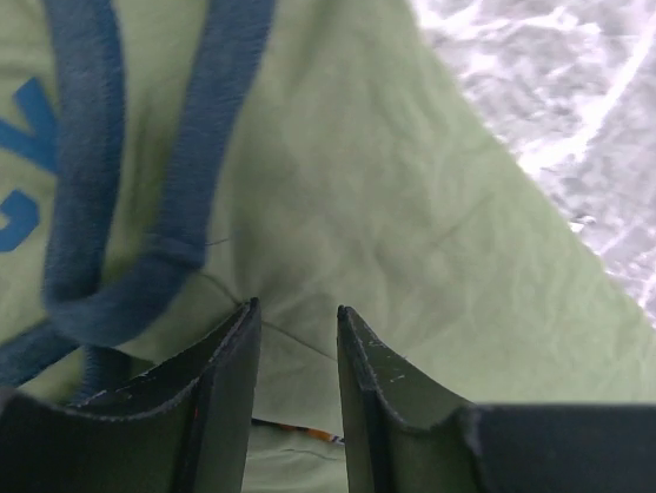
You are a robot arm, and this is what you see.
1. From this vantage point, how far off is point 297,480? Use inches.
7.6
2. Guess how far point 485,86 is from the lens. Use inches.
7.0
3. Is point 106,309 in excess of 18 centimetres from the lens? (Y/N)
N.
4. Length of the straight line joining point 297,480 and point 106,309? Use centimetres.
11.7
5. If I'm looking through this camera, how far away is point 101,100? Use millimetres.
114
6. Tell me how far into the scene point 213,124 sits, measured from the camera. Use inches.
5.0
